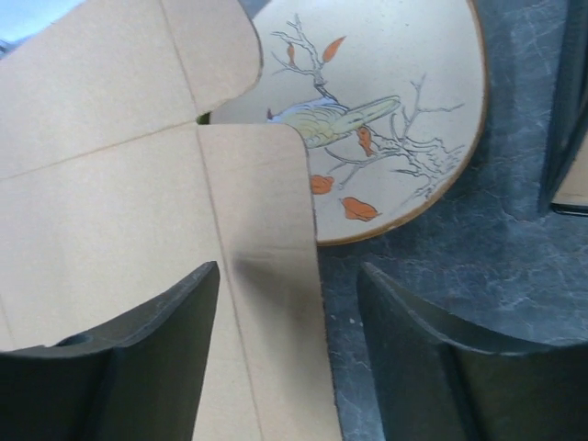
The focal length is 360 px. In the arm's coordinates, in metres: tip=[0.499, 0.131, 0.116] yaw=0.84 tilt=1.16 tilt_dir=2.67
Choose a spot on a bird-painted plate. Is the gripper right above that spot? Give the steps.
Bird-painted plate: pixel (377, 80)
Where the gripper would land: (287, 271)
Offset right in the picture ≈ 0.021 m
Offset up in the picture ≈ 0.131 m
Picture right, in the arm's axes = (cos(yaw), sin(yaw)) = (cos(0.84), sin(0.84)) = (0.667, 0.745)
Picture up, in the arm's axes = (-sin(yaw), cos(yaw)) = (-0.745, 0.667)
Move = offset right · picture right + offset up · picture up = 0.021 · (0.667, 0.745) + 0.131 · (-0.745, 0.667) = (-0.084, 0.103) m
Goal = tip + move = (0.499, 0.131) + (-0.084, 0.103) = (0.415, 0.234) m
Distance to move = √((-0.084)² + 0.103²) = 0.133 m
Lined up (within 0.02 m)? 0.133 ≥ 0.02, so no
